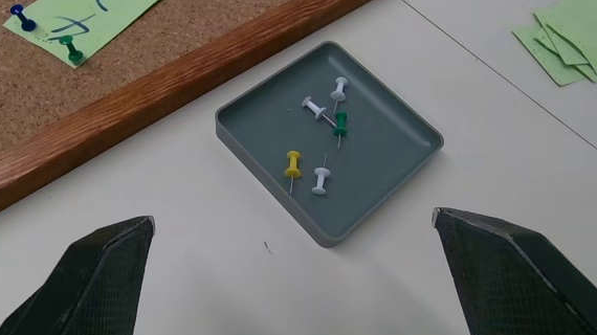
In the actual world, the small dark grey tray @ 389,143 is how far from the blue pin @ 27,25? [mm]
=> 204 millimeters
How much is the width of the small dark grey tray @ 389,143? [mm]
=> 89 millimeters
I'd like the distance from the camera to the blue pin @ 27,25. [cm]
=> 21.7 centimeters
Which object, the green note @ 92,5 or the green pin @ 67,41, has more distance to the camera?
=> the green note
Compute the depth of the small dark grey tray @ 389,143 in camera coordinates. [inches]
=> 8.8 inches
